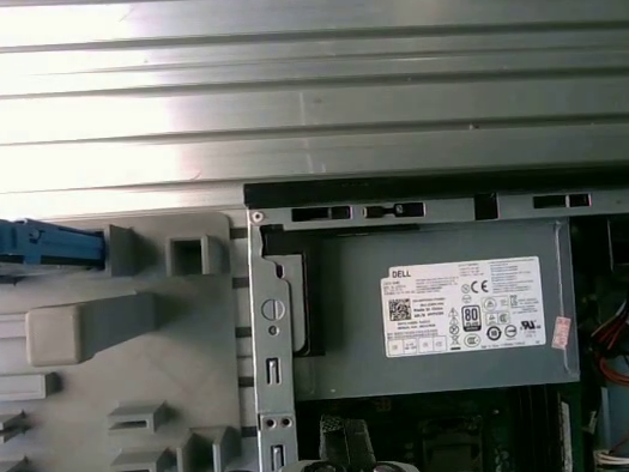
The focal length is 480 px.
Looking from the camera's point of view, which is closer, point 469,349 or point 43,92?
point 469,349

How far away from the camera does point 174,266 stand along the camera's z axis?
340mm

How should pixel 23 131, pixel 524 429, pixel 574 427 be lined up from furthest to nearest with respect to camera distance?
pixel 23 131 → pixel 524 429 → pixel 574 427

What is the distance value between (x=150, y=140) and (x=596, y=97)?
14.60 inches

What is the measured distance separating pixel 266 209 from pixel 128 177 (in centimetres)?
21.6

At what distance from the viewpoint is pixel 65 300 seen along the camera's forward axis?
0.37 metres

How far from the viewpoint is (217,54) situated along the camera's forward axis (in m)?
0.39

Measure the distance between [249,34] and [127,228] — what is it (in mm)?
187

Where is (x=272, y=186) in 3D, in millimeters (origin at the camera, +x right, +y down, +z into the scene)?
(-19, -22, 215)

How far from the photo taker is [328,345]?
221 mm

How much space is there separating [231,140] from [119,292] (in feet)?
0.49

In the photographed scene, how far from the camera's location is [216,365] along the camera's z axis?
37.1 cm

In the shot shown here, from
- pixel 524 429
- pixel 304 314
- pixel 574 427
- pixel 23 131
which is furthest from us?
pixel 23 131

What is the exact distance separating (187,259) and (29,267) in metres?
0.11

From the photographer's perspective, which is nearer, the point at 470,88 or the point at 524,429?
the point at 524,429

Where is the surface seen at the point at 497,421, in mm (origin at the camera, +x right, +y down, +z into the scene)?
(142, 143, 359)

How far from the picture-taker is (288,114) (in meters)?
0.39

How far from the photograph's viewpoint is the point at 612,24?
400mm

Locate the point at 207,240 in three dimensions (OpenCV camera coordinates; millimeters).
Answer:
(-77, 3, 341)

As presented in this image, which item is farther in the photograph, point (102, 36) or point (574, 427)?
point (102, 36)

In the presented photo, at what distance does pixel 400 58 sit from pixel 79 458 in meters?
0.41

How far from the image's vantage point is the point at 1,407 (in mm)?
362

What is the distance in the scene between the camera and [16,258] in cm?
23.8
